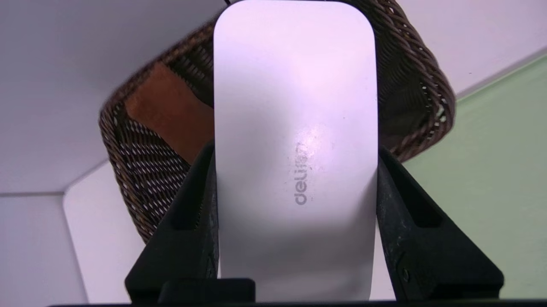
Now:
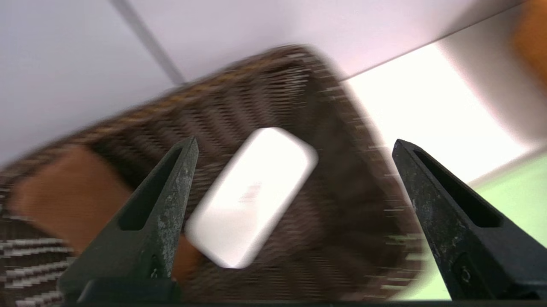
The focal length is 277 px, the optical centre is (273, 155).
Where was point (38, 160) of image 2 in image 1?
[137, 83]
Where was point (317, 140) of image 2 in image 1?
hidden
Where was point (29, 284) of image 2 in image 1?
[148, 176]
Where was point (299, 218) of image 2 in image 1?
hidden
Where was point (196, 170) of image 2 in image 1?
hidden
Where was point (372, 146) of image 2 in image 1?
[406, 24]
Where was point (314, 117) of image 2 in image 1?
hidden
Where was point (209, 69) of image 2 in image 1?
out of view
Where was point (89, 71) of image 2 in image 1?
out of view
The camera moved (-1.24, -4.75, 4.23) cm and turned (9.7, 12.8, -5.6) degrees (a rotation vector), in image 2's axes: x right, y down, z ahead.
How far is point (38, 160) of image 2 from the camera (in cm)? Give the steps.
Match in image 1: (137, 83)
Lens distortion: small
With the camera's turn undone = (137, 83) rotated by (-9.7, -12.8, 5.6) degrees = (63, 107)
Parallax in y = 107 - 160 = -53 px
Pixels from centre = 107 - 155 = -48 px
Depth = (focal length · move down - pixels from centre · move ahead) / parallax = (277 · (-4.75) - (-48) · 4.23) / (-53) = (-1315.75 - (-203.04)) / (-53) = -1112.71 / (-53) = 21.0 cm
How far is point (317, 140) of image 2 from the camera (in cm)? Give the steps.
Match in image 1: hidden, so can't triangulate
Depth by eye ≈ 25.0 cm
